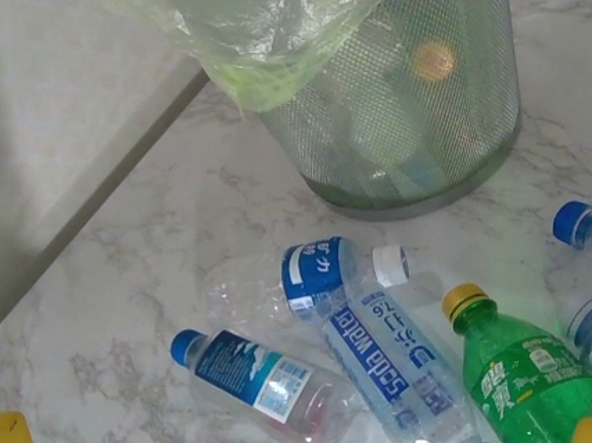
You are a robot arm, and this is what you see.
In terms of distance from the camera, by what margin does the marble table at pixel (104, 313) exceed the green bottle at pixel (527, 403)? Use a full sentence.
Along the optical axis, the marble table at pixel (104, 313) is offset behind the green bottle at pixel (527, 403) by 299 millimeters.

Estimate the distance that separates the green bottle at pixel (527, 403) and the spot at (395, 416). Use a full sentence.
Measured point to point, the green bottle at pixel (527, 403) and the spot at (395, 416) are 74 millimeters apart.

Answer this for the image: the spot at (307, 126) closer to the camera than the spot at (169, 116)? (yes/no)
yes

